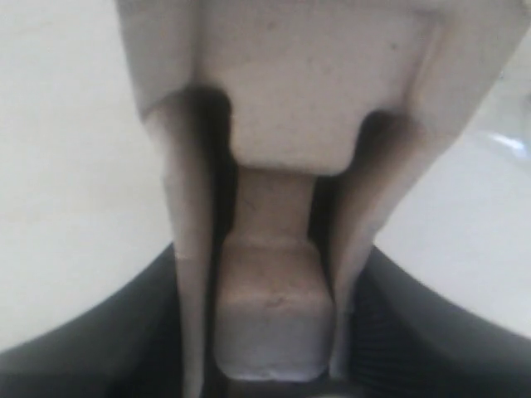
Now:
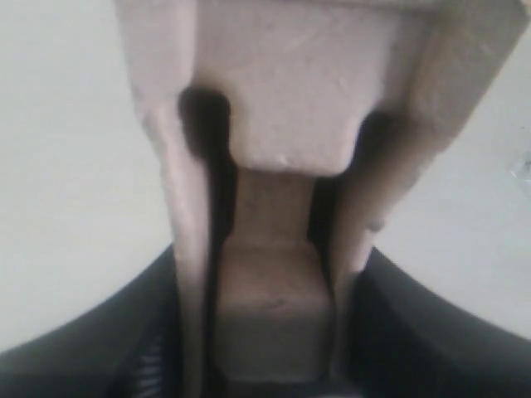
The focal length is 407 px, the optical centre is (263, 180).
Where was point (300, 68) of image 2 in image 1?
moved
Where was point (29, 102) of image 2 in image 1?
out of view
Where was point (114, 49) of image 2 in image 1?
out of view
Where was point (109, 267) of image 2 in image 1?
out of view
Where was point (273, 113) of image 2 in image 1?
moved
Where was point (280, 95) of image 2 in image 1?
moved
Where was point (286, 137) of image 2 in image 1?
moved
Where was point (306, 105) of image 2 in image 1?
moved
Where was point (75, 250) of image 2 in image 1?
out of view
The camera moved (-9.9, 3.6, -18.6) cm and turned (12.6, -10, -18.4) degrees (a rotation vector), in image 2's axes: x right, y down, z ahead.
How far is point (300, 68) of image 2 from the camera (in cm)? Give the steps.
Match in image 1: it moved, so can't triangulate
Depth by eye ≈ 7.4 cm
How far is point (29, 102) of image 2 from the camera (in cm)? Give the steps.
Match in image 1: out of view, so can't triangulate
Depth by eye ≈ 34.9 cm
